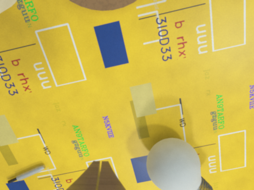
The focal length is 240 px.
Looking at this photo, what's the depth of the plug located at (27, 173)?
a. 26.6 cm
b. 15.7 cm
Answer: a
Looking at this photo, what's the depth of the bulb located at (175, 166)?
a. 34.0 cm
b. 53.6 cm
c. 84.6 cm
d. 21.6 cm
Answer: d
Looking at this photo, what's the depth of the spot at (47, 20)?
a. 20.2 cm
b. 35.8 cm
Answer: a
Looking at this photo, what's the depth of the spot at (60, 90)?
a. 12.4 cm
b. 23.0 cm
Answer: b
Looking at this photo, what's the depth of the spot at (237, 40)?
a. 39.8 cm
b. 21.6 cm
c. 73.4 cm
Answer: b
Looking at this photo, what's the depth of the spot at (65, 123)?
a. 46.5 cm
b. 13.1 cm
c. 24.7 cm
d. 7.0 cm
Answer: c
